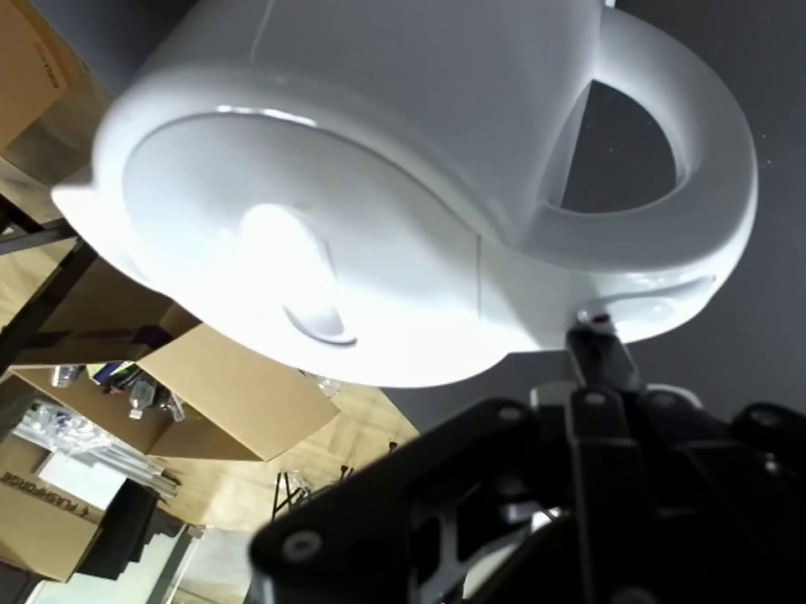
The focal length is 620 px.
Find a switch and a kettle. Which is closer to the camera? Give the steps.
Switch: pixel (635, 311), depth ≈ 15.4 cm
Kettle: pixel (398, 126), depth ≈ 12.5 cm
Compare the depths: 12.5 < 15.4
Closer: kettle
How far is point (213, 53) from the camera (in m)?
0.126
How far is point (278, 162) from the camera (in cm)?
13.2
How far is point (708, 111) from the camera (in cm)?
17.9
